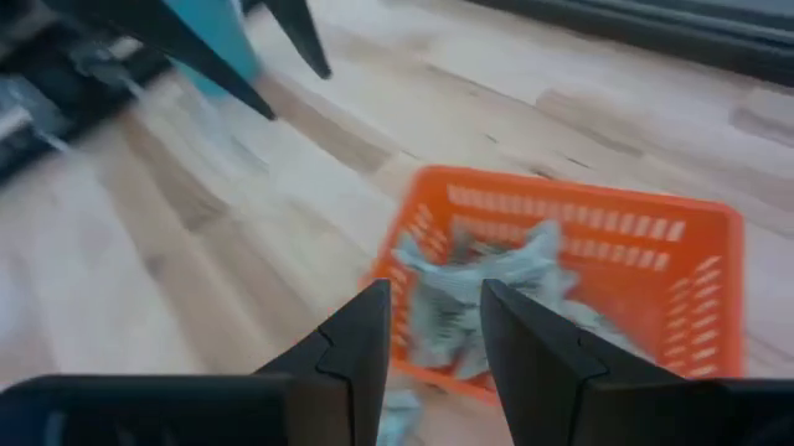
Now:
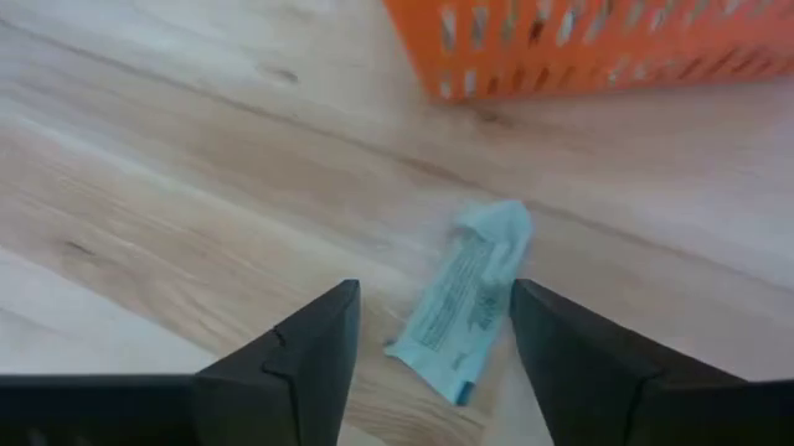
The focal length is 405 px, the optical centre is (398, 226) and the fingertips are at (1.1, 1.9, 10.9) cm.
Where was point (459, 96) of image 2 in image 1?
[415, 370]
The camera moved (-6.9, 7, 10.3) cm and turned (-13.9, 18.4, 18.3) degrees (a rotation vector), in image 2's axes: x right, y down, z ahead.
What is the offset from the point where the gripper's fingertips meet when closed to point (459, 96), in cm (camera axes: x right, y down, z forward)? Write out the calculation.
Same point in image 1: (415, 370)
Lens distortion: small
With the camera's turn undone = (415, 370) rotated by (13.9, -18.4, -18.3) degrees = (315, 277)
Parallax in y = 277 - 96 = 181 px
Pixels from centre = 277 - 226 = 51 px
Depth = (focal length * move down - pixels from centre * move ahead) / parallax = (405 * 7 - 51 * 10.3) / 181 = (2835 - 525.3) / 181 = 2309.7 / 181 = 12.8 cm
Right of the camera = (x - centre x) * depth / focal length = (459 - 398) * 12.8 / 405 = 1.9 cm
Down from the camera = (y - centre y) * depth / focal length = (96 - 226) * 12.8 / 405 = -4.1 cm
Offset = (right, down, depth) - fingertips = (1.9, -4.1, 12.8) - (1.1, 1.9, 10.9) = (0.8, -6.0, 1.9) cm
Is that point where the fingertips would close? no
